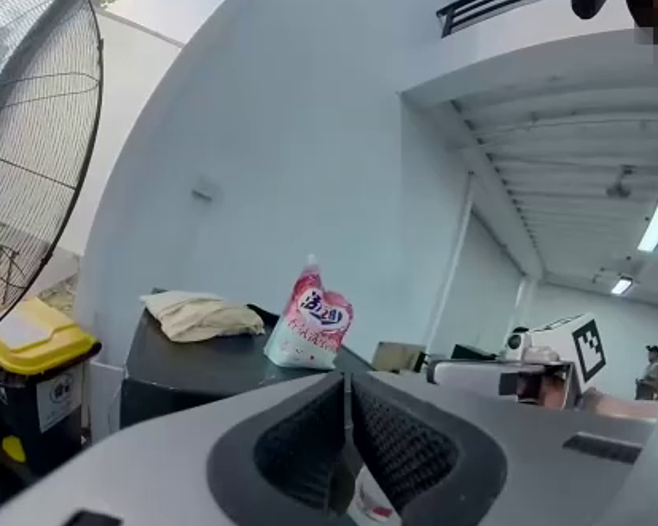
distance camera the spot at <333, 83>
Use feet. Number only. 3.7
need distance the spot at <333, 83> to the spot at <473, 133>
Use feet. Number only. 4.8
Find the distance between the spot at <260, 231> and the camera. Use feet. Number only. 3.5
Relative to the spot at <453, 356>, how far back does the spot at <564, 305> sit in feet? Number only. 4.5
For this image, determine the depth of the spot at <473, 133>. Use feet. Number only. 5.9
